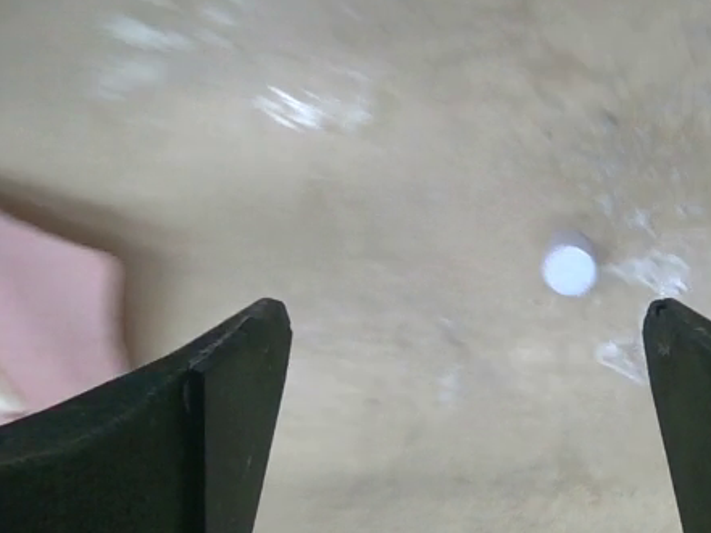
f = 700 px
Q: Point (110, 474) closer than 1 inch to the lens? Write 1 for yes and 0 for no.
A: 0
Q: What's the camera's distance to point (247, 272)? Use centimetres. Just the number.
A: 31.8
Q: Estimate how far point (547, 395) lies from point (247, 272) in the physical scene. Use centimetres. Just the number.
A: 14.1
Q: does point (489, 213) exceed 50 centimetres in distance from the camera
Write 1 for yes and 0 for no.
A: 0
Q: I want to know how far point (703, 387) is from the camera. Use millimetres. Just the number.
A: 117
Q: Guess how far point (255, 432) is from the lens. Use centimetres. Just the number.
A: 14.5
